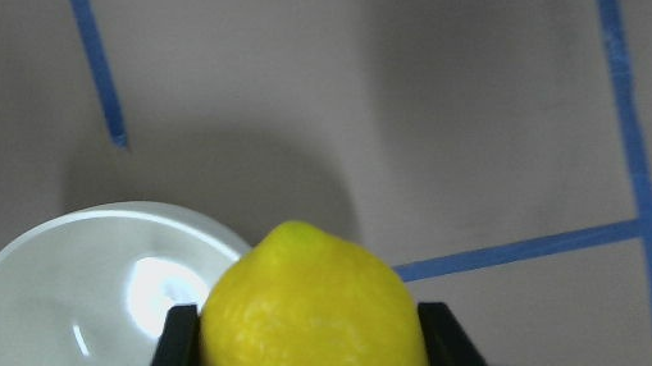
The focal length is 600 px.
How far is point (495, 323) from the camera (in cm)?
30.5
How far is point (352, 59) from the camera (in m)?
0.288
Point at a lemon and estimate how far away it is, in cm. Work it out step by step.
Position in the image: (313, 343)
Edges: (201, 324), (419, 324)
Span in pixels = 419 - 201 = 218 px
Actual span ~ 5.3 cm
Distance from the camera = focal length * actual span / span in pixels = 600 * 5.3 / 218 = 14.6 cm
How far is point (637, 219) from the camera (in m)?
0.289
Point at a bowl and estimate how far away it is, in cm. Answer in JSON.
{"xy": [64, 312], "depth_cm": 30.5}
